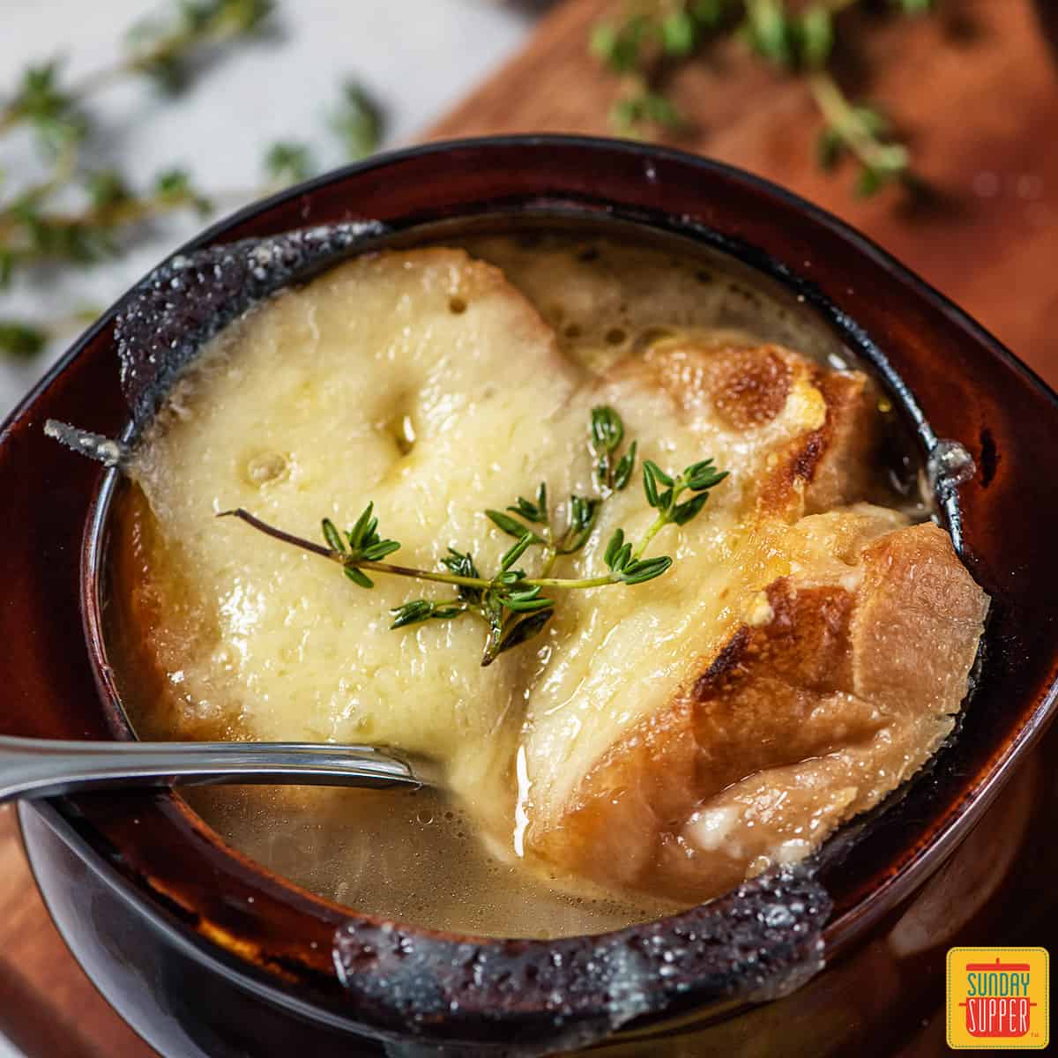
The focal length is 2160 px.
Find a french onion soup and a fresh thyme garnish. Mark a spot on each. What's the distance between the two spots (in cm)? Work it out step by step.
French onion soup: pixel (540, 584), depth ≈ 25.4 cm
Fresh thyme garnish: pixel (527, 530), depth ≈ 26.2 cm
Offset across the image ≈ 0.6 cm
Depth offset = 26.2 - 25.4 = 0.8 cm
Straight-line distance = √(offset across the image² + depth offset²) = √(0.6² + 0.8²) = 1.0 cm
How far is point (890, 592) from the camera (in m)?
0.245
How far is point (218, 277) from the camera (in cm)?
27.5
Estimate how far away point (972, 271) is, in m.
0.347
